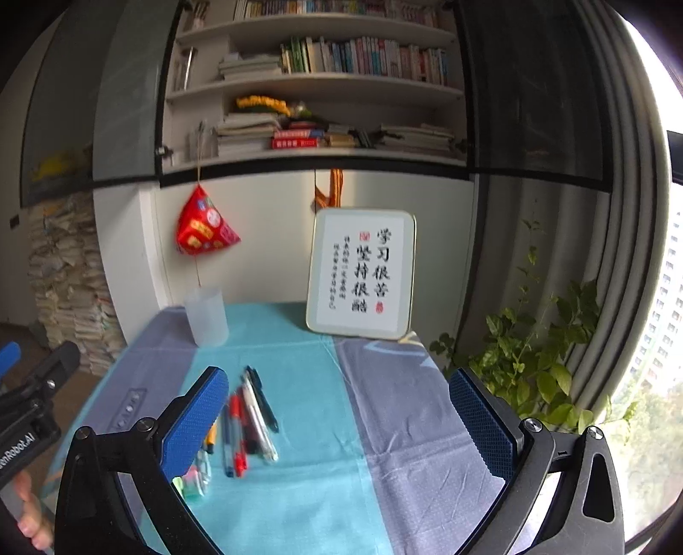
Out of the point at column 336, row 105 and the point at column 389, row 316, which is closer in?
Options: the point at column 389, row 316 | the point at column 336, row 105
the point at column 389, row 316
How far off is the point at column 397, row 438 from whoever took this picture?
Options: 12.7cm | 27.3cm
27.3cm
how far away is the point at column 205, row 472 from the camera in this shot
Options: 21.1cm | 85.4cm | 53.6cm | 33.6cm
21.1cm
